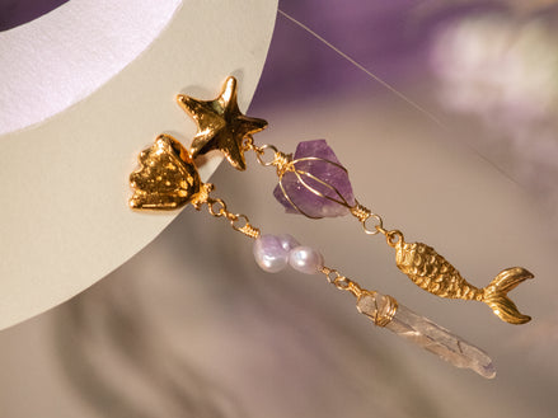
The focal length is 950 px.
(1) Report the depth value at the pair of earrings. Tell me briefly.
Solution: The pair of earrings has a depth from the camera of 14.5 centimetres.
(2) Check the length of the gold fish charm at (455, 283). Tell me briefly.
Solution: At its longest, the gold fish charm at (455, 283) measures roughly 2.2 centimetres.
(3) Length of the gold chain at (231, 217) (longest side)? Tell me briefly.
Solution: End to end, the gold chain at (231, 217) spans about 1.0 centimetres.
